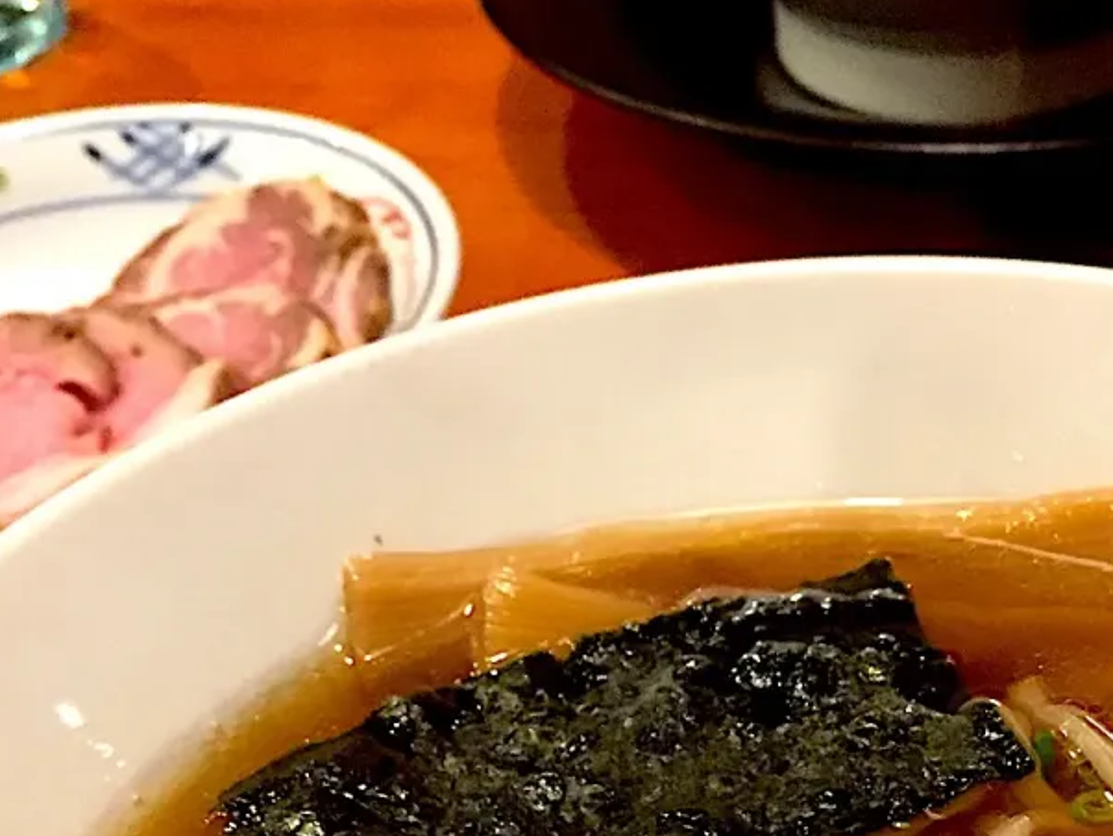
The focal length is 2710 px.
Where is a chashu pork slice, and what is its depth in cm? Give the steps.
Location: (248, 331)
Edges: (148, 311), (335, 344)
Apparent size = sqrt((335 - 148)^2 + (344 - 311)^2) = 190 px
True size ≈ 4.0 cm
Distance = focal length * true size / apparent size = 2710 * 4.0 / 190 = 57.1 cm
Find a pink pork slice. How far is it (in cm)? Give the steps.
Location: (237, 246)
Edges: (113, 285), (333, 215)
Apparent size = sqrt((333 - 113)^2 + (285 - 215)^2) = 231 px
True size ≈ 5.0 cm
Distance = focal length * true size / apparent size = 2710 * 5.0 / 231 = 58.7 cm
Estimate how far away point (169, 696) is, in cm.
47.2
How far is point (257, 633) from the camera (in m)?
0.482
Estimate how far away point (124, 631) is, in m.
0.466
